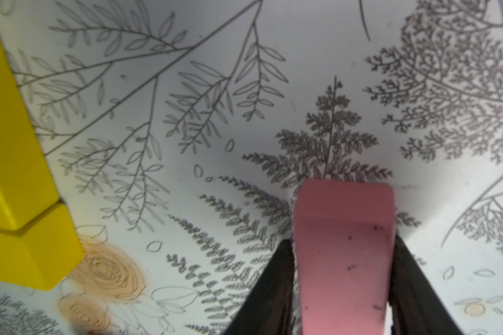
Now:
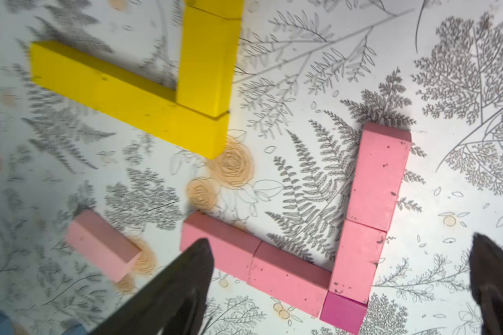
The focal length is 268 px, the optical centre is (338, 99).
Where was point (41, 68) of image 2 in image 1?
out of view
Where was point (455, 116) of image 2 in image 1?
[468, 152]
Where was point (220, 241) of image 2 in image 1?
out of view
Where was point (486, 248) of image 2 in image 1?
on the gripper
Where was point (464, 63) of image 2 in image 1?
[476, 46]
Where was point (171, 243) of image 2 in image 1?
out of view
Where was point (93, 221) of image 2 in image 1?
out of view
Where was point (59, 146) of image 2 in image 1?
out of view
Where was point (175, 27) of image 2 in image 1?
out of view
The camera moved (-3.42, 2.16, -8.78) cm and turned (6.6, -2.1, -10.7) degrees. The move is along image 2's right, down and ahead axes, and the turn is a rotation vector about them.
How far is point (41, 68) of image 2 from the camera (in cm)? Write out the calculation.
Match in image 1: out of view, so can't triangulate
Depth ≈ 20.4 cm
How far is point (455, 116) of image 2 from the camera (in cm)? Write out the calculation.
Match in image 1: (468, 152)
Lens distortion: small
Corrected for the turn = (468, 152) rotated by (-6.6, 2.1, 10.7) degrees = (469, 212)
Parallax in y = 212 - 116 = 96 px
Pixels from centre = 212 - 99 = 113 px
Depth = (focal length · move down - pixels from centre · move ahead) / parallax = (268 · 2.16 - 113 · (-8.78)) / 96 = (578.88 - (-992.14)) / 96 = 1571.02 / 96 = 16.4 cm
